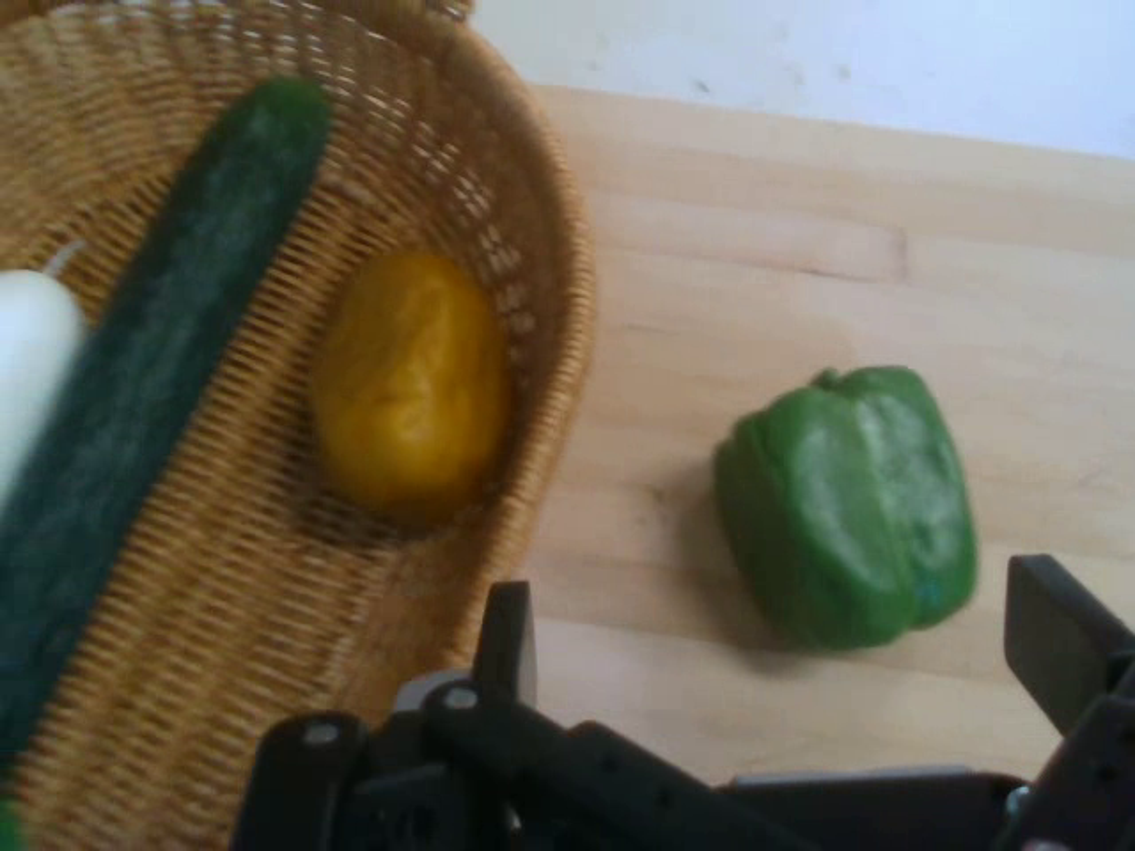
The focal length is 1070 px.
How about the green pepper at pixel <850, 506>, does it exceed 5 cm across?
yes
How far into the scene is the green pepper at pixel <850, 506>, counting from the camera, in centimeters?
31.8 cm
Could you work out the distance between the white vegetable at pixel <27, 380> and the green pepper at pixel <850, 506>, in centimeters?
25.3 cm
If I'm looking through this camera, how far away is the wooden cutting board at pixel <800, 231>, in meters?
0.416 m
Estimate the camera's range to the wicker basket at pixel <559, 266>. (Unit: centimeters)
32.7 cm
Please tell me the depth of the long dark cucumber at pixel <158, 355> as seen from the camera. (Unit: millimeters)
337 mm
